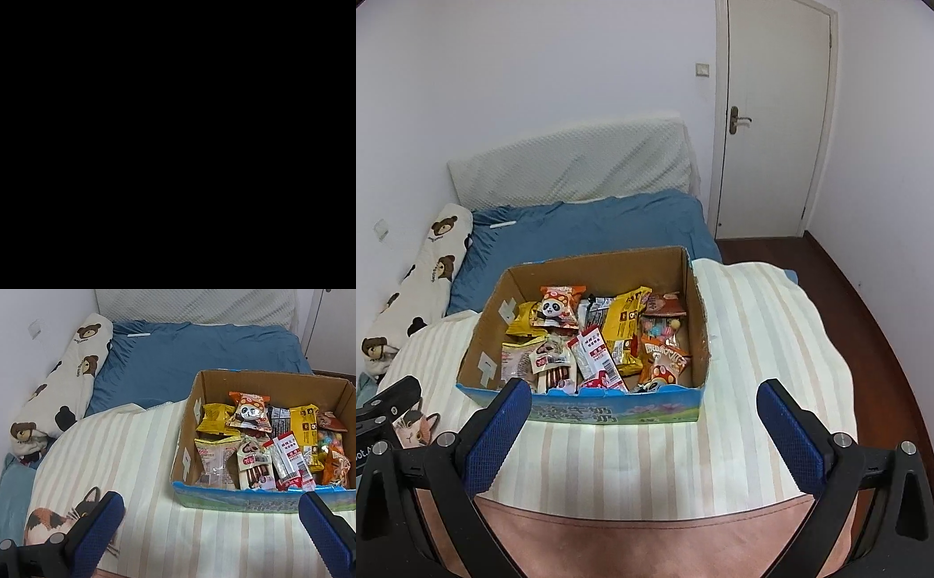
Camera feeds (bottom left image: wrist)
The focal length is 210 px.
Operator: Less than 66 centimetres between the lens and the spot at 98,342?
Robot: nope
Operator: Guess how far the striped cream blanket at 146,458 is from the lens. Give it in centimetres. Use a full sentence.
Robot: In this image, the depth of the striped cream blanket at 146,458 is roughly 41.9 centimetres.
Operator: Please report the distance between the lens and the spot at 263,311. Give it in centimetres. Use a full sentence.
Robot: Relative to the camera, the spot at 263,311 sits at a depth of 141.3 centimetres.
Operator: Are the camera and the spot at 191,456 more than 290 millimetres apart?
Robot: yep
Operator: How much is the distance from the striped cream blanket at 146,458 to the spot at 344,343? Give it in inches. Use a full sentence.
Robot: A straight line from the striped cream blanket at 146,458 to the spot at 344,343 would be 82.7 inches long.
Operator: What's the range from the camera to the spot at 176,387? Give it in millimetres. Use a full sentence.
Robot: The camera is separated from the spot at 176,387 by 1159 millimetres.
